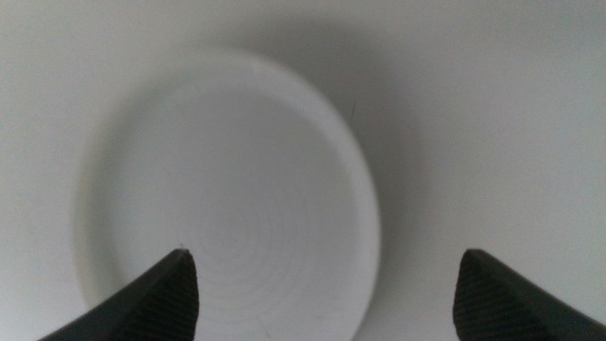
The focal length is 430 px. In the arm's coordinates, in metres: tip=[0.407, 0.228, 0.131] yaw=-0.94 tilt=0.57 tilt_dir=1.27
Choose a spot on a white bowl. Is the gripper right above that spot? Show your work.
White bowl: at (225, 175)
Spot straight below the gripper: (396, 248)
Gap right in the image ≈ -0.096 m
Gap up in the image ≈ 0.039 m
Image right, in the arm's axes = (cos(yaw), sin(yaw)) = (cos(-0.94), sin(-0.94)) = (0.590, -0.808)
Image up, in the arm's axes = (-sin(yaw), cos(yaw)) = (0.808, 0.590)
Move = gap right × image right + gap up × image up = -0.096 × (0.590, -0.808) + 0.039 × (0.808, 0.590) = (-0.025, 0.101) m
New position = tip + move = (0.407, 0.228) + (-0.025, 0.101) = (0.382, 0.329) m
Distance to move = √((-0.025)² + 0.101²) = 0.104 m
Lined up (within 0.02 m)? 0.104 ≥ 0.02, so no
